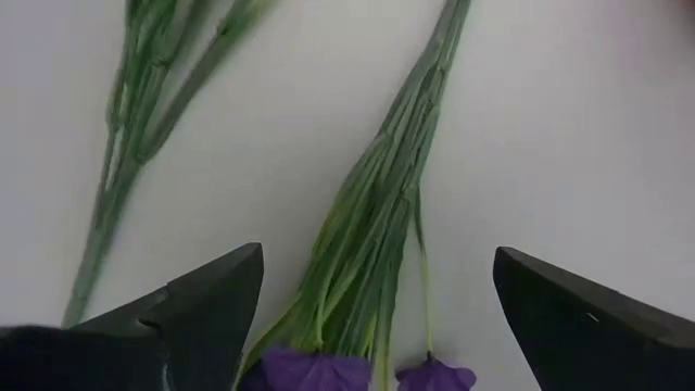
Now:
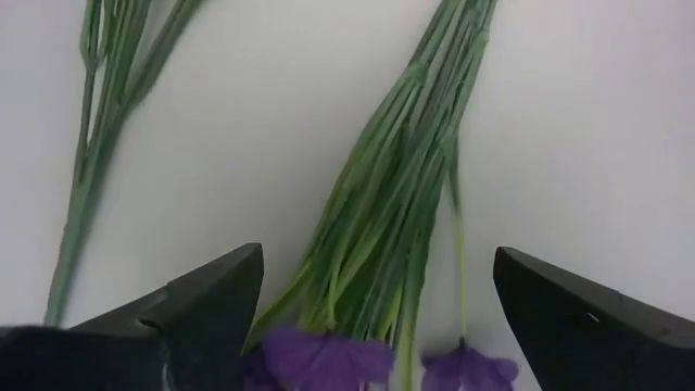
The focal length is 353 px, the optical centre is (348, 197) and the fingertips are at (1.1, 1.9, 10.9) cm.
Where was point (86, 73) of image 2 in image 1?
[108, 136]
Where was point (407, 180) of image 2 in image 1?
[379, 224]
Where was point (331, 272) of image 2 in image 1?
[318, 301]
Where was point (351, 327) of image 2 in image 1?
[335, 346]
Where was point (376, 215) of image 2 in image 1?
[354, 253]
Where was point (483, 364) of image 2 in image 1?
[447, 374]
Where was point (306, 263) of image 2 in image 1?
[296, 295]
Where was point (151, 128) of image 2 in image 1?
[162, 179]
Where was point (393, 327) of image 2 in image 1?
[370, 346]
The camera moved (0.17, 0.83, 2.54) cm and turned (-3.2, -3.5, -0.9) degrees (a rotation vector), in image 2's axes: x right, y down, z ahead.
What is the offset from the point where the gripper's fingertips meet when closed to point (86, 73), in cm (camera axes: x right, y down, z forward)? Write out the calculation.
Same point in image 1: (108, 136)
Lens distortion: small
Without the rotation = (108, 136) rotated by (3.2, 3.5, 0.9) degrees = (137, 115)
Parallax in x = 137 - 86 = 51 px
Pixels from centre = 137 - 348 = -211 px
Depth = (focal length * move right - pixels from centre * move ahead) / parallax = (353 * 0.17 - (-211) * 2.54) / 51 = (60.01 - (-535.94)) / 51 = 595.95 / 51 = 11.7 cm
Right of the camera ~ -8.9 cm
Down from the camera ~ -4.2 cm
Offset = (right, down, depth) - fingertips = (-8.9, -4.2, 11.7) - (1.1, 1.9, 10.9) = (-10.0, -6.1, 0.8) cm
Is that point where the fingertips would close? no
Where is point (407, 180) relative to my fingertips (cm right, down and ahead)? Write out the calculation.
Same point in image 1: (379, 224)
Lens distortion: small
Without the rotation = (379, 224) rotated by (3.2, 3.5, 0.9) degrees = (400, 205)
Parallax in y = 205 - 180 = 25 px
Pixels from centre = 205 - 197 = 8 px
Depth = (focal length * move down - pixels from centre * move ahead) / parallax = (353 * 0.83 - 8 * 2.54) / 25 = (292.99 - 20.32) / 25 = 272.67 / 25 = 10.9 cm
Right of the camera = (x - centre x) * depth / focal length = (407 - 348) * 10.9 / 353 = 1.8 cm
Down from the camera = (y - centre y) * depth / focal length = (180 - 197) * 10.9 / 353 = -0.5 cm
Offset = (right, down, depth) - fingertips = (1.8, -0.5, 10.9) - (1.1, 1.9, 10.9) = (0.7, -2.4, 0.0) cm
Is that point where the fingertips would close? no
